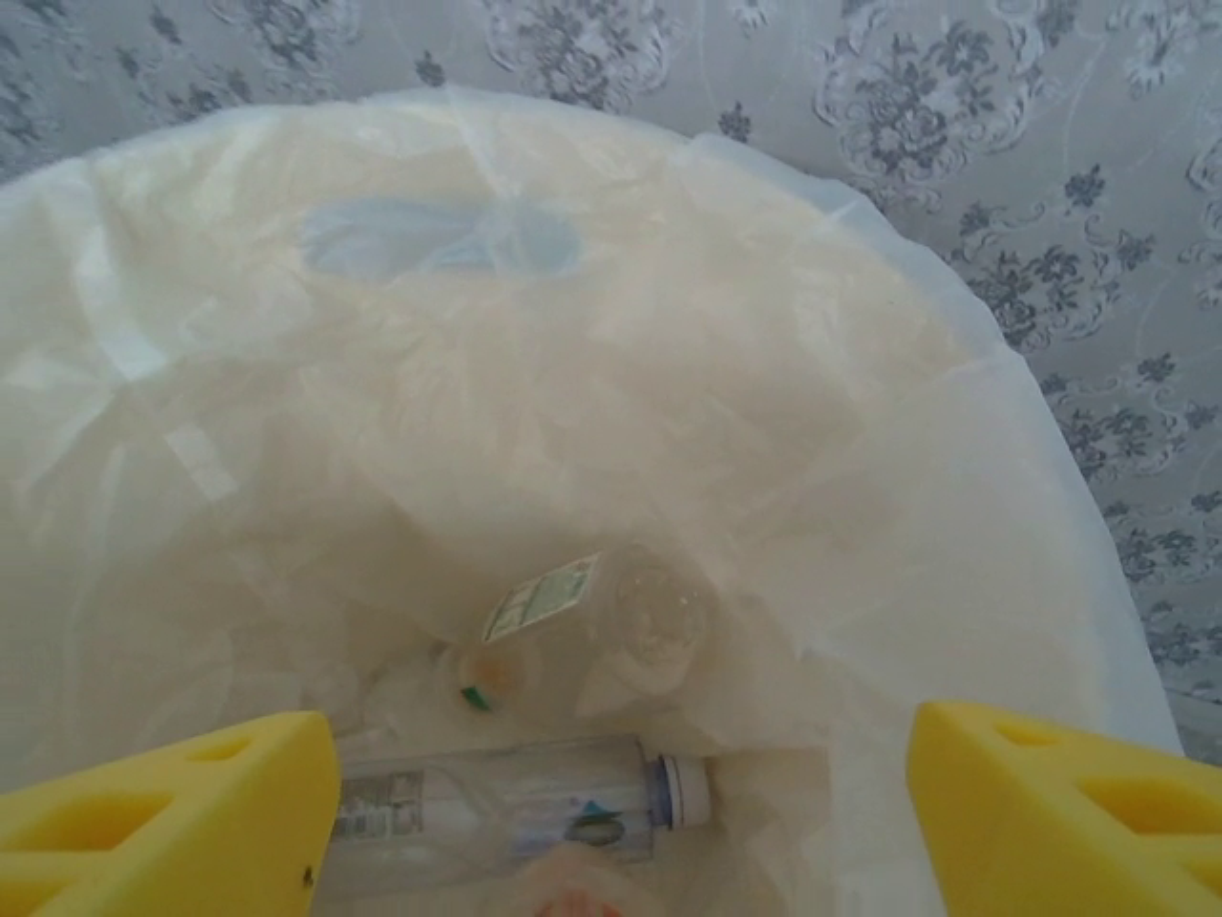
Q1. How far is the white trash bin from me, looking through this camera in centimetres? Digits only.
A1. 25.4

